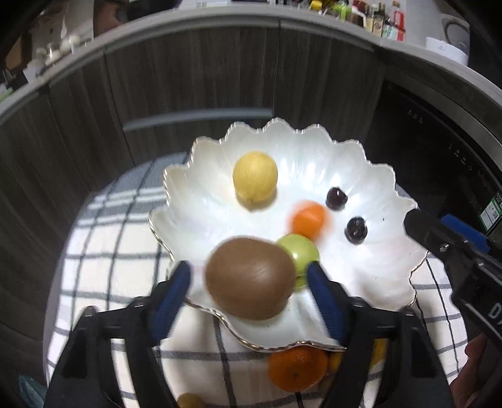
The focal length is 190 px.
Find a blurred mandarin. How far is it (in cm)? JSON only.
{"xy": [308, 220], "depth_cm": 17.0}
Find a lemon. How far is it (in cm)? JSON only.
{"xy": [255, 176], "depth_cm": 20.7}
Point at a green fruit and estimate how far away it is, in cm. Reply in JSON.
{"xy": [301, 251], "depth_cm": 15.1}
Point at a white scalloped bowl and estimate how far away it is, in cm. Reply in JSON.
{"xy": [361, 163], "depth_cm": 23.3}
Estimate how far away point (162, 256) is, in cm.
19.8
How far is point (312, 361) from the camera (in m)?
0.105
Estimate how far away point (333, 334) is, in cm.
6.7
